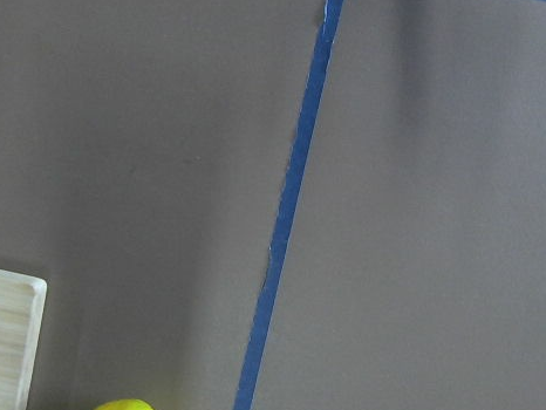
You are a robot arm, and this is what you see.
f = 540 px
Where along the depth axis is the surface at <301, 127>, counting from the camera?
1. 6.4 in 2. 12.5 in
2.
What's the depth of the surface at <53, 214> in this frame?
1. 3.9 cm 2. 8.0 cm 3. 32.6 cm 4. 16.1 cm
3.
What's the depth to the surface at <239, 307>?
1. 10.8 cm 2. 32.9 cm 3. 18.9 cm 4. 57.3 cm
2.
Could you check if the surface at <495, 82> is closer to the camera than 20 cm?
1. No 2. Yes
1.
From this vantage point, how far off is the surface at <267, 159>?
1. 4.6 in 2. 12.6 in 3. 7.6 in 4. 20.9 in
2.
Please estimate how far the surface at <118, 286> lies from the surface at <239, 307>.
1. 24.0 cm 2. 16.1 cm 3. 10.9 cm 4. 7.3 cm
4.
